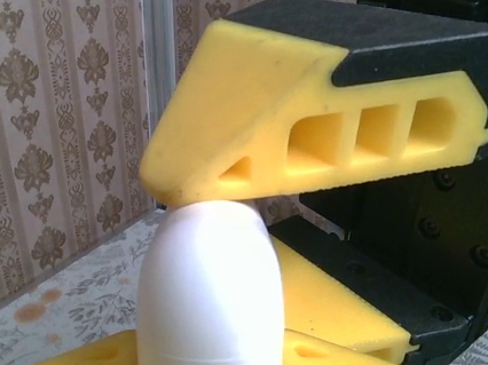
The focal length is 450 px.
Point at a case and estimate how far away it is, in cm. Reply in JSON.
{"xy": [210, 334], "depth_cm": 5.6}
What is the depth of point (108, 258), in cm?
72.5
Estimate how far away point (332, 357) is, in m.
0.071
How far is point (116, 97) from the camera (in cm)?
77.5
